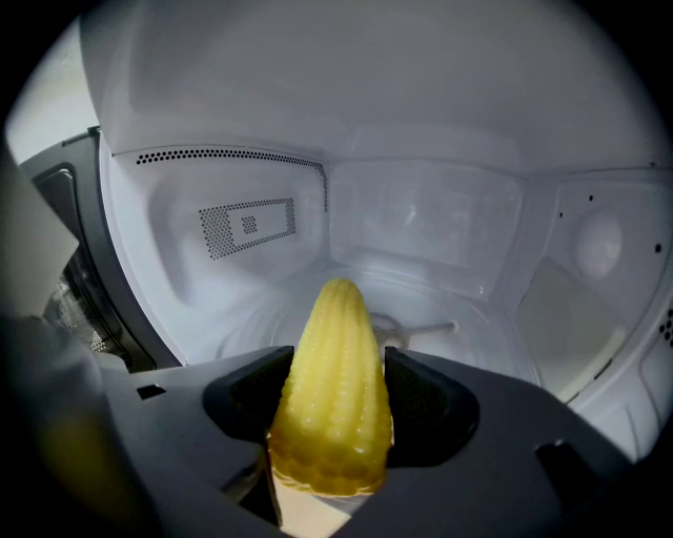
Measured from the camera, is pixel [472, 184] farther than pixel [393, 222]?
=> no
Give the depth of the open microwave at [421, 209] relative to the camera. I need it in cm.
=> 19.4 centimeters
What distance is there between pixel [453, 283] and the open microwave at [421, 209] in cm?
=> 11.7 centimeters
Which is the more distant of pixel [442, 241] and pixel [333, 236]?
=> pixel [333, 236]
